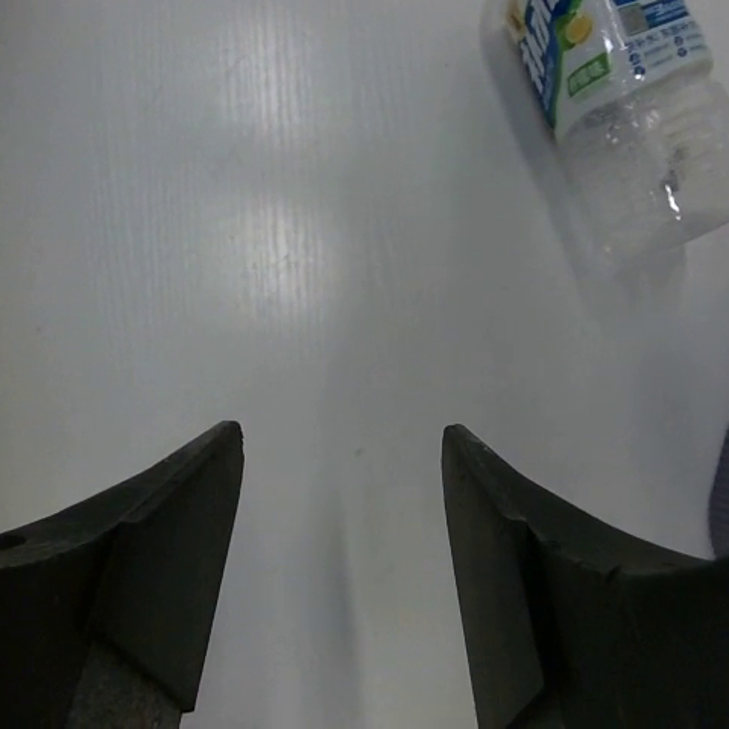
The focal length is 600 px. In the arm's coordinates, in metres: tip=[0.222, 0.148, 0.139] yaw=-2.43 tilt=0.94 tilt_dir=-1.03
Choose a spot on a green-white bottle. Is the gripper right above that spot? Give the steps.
Green-white bottle: at (631, 107)
Where the gripper would land: (288, 416)
Offset right in the picture: about 0.137 m
Offset up in the picture: about 0.133 m
Picture right, in the arm's axes = (cos(yaw), sin(yaw)) = (cos(-2.43), sin(-2.43)) = (-0.757, -0.653)
Picture up, in the arm's axes = (-sin(yaw), cos(yaw)) = (0.653, -0.757)
Move = offset right * picture right + offset up * picture up = 0.137 * (-0.757, -0.653) + 0.133 * (0.653, -0.757) = (-0.017, -0.190) m
Target = tip + move = (0.222, 0.148) + (-0.017, -0.190) = (0.205, -0.042) m
Distance to move = sqrt((-0.017)^2 + (-0.190)^2) = 0.191 m
Lined up (within 0.02 m)? 0.191 >= 0.02, so no
